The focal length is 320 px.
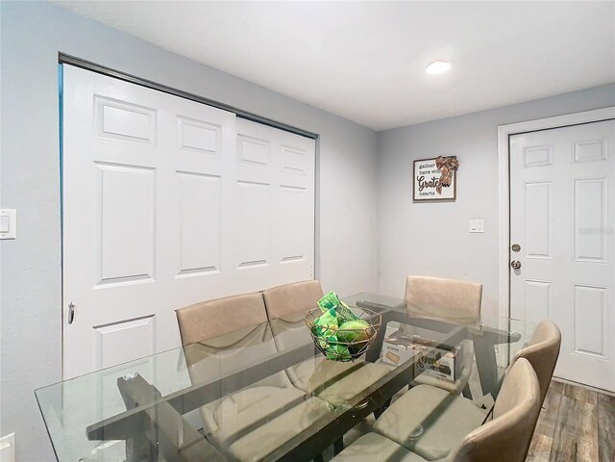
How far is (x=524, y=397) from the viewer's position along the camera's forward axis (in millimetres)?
767

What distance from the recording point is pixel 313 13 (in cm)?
149

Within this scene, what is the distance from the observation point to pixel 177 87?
1862mm

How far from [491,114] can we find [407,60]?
4.33 feet

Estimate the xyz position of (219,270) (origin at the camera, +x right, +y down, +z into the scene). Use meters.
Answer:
(-0.58, 0.26, 2.10)

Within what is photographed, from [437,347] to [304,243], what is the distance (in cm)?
138

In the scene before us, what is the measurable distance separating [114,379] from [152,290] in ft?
2.00

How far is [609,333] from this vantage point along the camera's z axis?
92.0 inches

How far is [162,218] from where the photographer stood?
1.83 m

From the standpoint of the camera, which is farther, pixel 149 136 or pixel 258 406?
pixel 149 136

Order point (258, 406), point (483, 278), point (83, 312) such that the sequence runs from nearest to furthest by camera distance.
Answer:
point (258, 406) < point (83, 312) < point (483, 278)

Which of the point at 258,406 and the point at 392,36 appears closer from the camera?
the point at 258,406

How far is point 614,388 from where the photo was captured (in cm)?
230

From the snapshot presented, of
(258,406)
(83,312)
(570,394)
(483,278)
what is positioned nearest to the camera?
(258,406)

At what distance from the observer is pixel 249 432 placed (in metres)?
1.06

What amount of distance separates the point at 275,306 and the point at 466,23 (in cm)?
181

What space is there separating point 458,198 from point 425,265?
712 millimetres

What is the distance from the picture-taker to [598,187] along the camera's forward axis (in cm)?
236

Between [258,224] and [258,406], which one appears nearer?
[258,406]

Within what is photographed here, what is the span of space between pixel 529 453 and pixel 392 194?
2327mm

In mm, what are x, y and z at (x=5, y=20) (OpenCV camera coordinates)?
(-1261, -876, 1325)

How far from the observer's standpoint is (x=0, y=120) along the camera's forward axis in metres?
1.32

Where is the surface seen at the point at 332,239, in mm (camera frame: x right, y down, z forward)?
(226, 75, 2928)
